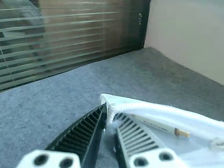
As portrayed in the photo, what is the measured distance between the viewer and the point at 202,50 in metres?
0.496

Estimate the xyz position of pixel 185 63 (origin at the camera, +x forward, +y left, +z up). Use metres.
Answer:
(0.557, -0.257, 0.073)

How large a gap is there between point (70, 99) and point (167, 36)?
40.5cm

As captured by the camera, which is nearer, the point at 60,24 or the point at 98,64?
the point at 60,24

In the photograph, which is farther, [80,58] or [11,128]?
[80,58]

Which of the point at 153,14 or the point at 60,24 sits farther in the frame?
the point at 153,14

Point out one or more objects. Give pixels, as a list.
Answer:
- pencil-like stick [159,126]

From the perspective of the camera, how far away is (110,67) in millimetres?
599

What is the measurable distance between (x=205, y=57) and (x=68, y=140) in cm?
52.8

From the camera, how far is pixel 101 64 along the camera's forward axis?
615 millimetres

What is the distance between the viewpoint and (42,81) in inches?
19.51

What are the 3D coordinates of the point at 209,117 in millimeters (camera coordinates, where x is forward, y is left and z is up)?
(409, -252, -85)

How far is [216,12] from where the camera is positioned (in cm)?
42.9

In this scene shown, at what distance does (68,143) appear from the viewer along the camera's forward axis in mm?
87

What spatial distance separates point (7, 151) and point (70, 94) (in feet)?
0.646

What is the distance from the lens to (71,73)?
543 mm

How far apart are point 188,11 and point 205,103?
28.1 cm

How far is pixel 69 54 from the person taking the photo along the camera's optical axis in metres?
0.532
